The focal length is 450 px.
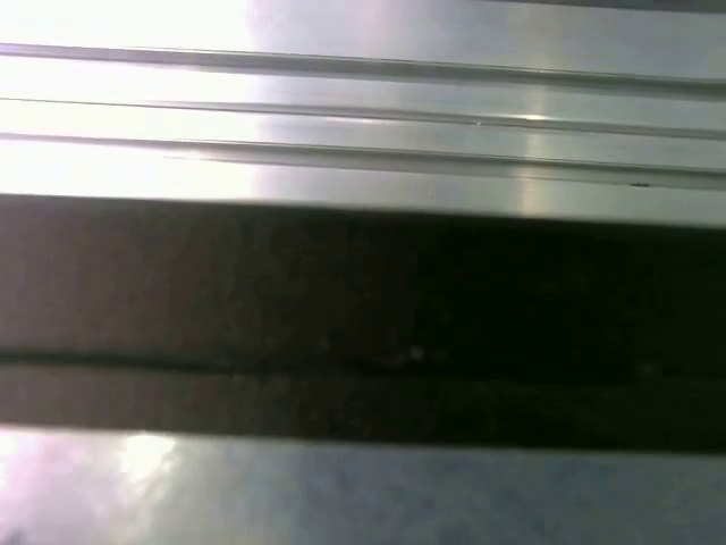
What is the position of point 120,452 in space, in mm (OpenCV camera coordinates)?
(-89, 65, 166)

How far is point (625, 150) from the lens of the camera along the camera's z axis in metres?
0.189

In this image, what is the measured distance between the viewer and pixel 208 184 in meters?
0.189

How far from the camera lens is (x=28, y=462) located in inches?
6.64

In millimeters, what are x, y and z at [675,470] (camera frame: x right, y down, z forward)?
(120, 73, 169)

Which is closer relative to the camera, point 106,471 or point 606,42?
point 106,471

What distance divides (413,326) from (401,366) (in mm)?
17

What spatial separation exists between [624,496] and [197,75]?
0.242 meters

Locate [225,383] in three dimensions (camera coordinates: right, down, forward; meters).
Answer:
(-0.053, 0.041, 0.174)

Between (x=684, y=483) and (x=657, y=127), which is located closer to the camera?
(x=684, y=483)

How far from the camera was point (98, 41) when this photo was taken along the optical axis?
193 mm

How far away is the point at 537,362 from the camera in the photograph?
7.61 inches

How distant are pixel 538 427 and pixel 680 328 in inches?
3.20

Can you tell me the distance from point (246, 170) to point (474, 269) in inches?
4.16

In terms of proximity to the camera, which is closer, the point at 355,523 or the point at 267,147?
the point at 355,523

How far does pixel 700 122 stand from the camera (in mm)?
190

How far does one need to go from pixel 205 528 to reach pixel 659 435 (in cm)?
17.4

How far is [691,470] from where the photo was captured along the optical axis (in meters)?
0.169

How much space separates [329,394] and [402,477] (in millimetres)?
40

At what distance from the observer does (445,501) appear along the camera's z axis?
0.540 ft

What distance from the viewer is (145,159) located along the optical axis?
0.191 meters
